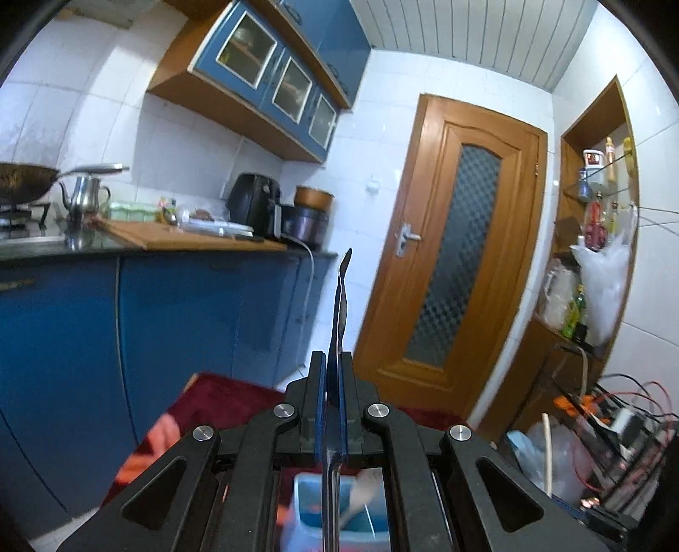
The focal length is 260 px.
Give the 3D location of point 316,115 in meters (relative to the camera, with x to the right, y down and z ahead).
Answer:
(-0.096, -0.962, 1.205)

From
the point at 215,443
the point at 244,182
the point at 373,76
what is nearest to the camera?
the point at 215,443

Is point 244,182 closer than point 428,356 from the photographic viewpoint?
Yes

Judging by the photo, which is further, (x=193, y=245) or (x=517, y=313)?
(x=517, y=313)

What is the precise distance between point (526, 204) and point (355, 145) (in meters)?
1.08

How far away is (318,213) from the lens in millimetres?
1359

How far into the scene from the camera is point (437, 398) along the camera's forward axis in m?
1.40

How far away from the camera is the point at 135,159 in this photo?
2.278 ft

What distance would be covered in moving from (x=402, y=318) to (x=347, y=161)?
992 mm

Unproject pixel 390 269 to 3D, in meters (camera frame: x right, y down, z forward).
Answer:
(0.299, -0.113, 1.370)

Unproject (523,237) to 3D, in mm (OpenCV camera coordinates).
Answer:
(1058, -295, 1167)

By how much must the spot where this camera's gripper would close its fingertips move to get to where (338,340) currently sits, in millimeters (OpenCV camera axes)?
(2, -10, 1)

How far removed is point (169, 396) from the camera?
63.7cm

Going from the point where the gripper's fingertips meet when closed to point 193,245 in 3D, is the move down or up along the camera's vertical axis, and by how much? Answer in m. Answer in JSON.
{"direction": "up", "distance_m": 0.141}

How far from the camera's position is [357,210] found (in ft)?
4.89

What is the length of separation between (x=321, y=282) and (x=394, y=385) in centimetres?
75.8

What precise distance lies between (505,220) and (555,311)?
57.1cm

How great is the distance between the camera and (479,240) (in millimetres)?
1249

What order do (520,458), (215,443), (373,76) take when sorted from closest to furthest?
(215,443), (520,458), (373,76)

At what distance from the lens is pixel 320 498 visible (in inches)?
7.26

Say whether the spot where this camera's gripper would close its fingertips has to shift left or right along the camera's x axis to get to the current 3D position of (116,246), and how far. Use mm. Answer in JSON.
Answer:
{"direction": "left", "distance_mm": 431}

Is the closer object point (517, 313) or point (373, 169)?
point (517, 313)

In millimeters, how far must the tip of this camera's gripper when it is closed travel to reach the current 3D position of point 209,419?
311

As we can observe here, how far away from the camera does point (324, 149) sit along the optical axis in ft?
4.70

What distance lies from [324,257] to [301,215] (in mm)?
270

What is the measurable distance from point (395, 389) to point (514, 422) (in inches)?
38.21

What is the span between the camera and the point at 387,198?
1.42 m
